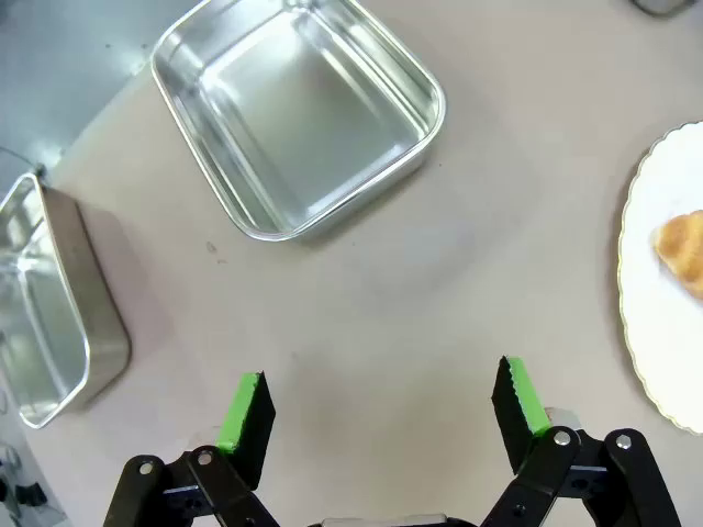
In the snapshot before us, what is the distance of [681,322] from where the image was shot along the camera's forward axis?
19.5 centimetres

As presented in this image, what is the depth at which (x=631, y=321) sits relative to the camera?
0.197 metres

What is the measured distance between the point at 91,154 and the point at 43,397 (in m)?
0.219

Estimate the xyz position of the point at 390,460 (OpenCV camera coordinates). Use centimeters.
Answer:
(2.4, 12.0, 22.9)

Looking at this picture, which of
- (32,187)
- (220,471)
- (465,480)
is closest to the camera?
(220,471)

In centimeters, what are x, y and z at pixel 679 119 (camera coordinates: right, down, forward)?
(24.4, -11.2, 20.8)

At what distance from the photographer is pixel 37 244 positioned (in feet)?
0.960

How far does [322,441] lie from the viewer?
23.8 centimetres

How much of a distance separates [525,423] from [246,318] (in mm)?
193

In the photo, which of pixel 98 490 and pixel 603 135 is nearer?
pixel 603 135

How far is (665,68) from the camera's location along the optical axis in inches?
8.32

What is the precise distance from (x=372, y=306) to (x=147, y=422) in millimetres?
194

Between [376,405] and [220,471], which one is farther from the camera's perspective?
[376,405]

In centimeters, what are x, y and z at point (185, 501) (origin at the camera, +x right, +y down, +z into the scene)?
(-4.4, 6.2, 8.7)

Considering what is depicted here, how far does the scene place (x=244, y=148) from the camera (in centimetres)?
25.8

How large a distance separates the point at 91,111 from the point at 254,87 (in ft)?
6.199

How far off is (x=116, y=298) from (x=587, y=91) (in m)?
0.379

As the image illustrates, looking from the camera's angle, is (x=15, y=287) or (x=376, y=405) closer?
(x=376, y=405)

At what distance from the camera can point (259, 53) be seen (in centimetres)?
26.3

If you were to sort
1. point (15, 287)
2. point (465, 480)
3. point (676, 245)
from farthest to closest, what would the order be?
point (15, 287)
point (465, 480)
point (676, 245)

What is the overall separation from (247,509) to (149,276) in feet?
0.778

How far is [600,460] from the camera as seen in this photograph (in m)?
0.083

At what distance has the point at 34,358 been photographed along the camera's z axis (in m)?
0.272
